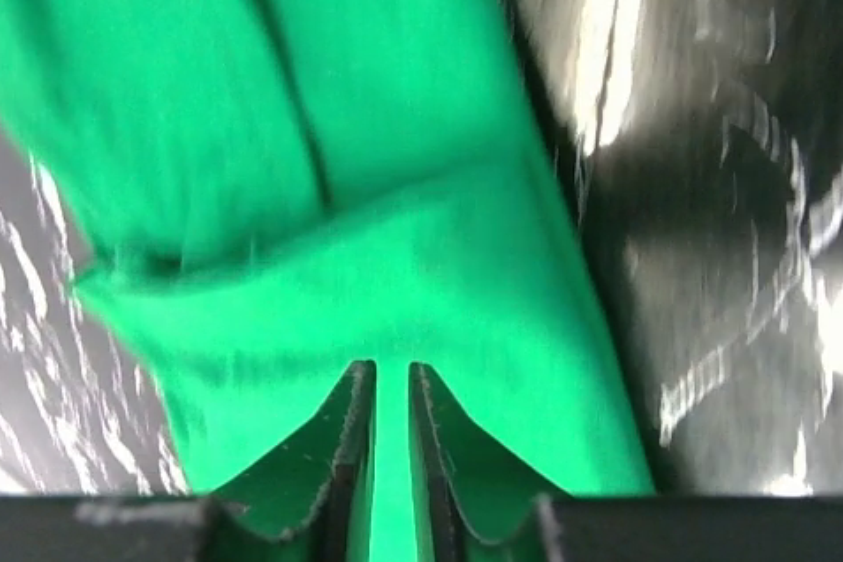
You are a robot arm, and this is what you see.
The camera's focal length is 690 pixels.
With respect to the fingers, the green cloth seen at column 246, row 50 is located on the left.
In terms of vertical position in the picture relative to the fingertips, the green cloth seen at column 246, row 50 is further up.
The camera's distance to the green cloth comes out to 17.0 cm.
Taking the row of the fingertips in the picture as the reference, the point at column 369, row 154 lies above it.
